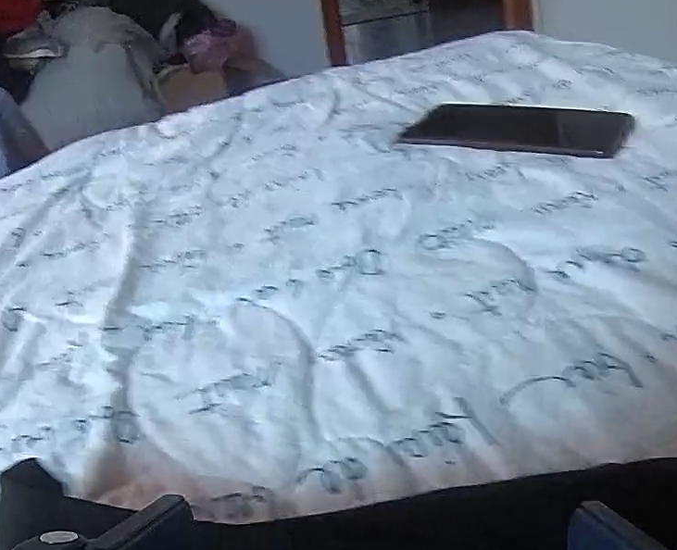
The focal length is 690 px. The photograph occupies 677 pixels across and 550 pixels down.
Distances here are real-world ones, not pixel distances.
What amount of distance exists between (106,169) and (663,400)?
50.3 centimetres

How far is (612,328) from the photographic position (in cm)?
26.8

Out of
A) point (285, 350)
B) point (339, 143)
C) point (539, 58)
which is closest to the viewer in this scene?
point (285, 350)

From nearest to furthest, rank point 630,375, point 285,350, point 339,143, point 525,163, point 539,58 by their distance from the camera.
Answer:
point 630,375, point 285,350, point 525,163, point 339,143, point 539,58

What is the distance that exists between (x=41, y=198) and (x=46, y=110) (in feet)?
5.211

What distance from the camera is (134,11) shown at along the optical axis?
224.3cm

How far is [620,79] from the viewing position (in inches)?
20.55

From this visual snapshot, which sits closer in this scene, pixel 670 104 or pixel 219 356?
pixel 219 356

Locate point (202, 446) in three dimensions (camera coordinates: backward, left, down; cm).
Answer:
(-26.4, 5.5, 6.7)

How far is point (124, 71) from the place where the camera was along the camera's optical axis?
6.738 ft

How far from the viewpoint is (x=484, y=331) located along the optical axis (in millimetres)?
284

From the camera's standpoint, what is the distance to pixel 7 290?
42.2 centimetres

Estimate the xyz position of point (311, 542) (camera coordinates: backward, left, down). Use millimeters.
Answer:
(-190, 9, 77)

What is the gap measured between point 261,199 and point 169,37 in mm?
1990

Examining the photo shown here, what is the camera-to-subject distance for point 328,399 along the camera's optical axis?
27.2cm

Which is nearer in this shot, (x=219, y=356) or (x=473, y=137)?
(x=219, y=356)

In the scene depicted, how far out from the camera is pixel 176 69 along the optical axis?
87.61 inches

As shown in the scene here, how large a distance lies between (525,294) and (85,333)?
22.8 cm

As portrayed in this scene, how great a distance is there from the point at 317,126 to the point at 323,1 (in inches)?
87.68

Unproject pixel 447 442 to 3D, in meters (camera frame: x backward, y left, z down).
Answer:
(-0.237, -0.038, 0.059)

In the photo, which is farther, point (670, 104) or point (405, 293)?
point (670, 104)

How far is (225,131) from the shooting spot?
600mm

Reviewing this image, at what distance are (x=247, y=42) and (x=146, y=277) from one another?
2.349 m
